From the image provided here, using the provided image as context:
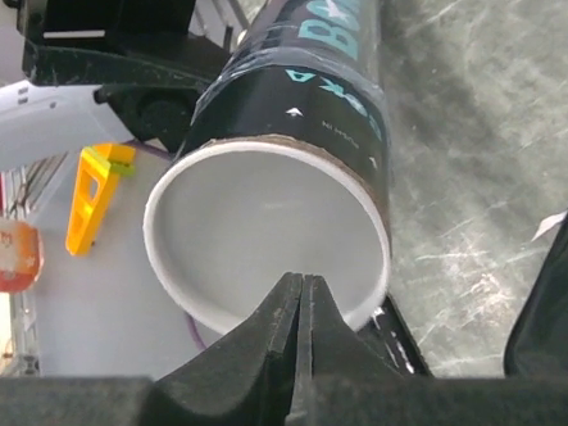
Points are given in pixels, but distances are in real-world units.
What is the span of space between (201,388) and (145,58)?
0.24 meters

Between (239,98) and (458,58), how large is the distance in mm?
287

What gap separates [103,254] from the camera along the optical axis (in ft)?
2.29

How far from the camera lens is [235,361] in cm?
8.8

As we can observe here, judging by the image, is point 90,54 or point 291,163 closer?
point 291,163

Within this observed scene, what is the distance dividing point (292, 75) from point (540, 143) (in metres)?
0.23

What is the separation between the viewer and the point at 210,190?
14.4 centimetres

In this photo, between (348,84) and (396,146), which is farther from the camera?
(396,146)

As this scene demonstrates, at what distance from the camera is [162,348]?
22.23 inches

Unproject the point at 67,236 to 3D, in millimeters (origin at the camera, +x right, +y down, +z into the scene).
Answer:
(-279, 31, 739)

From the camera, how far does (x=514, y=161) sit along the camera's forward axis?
1.122ft

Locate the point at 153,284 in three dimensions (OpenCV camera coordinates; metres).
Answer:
(-0.138, 0.076, 0.604)

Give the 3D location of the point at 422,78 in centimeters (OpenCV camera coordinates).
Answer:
(10.4, -10.0, 41.1)

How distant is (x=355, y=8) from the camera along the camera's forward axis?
9.64 inches

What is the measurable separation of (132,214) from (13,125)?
9.49 inches

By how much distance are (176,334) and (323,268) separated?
432 mm

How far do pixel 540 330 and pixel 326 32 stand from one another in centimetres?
20.1

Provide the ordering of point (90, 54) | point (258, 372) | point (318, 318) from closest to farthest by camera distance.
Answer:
point (258, 372) < point (318, 318) < point (90, 54)

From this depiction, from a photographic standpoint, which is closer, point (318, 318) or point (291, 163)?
point (318, 318)

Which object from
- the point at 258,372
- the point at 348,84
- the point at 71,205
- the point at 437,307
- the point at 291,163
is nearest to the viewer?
the point at 258,372

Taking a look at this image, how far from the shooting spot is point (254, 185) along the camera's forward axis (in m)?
0.14

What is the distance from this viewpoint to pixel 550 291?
0.30 meters

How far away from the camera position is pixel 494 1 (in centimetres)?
38.0
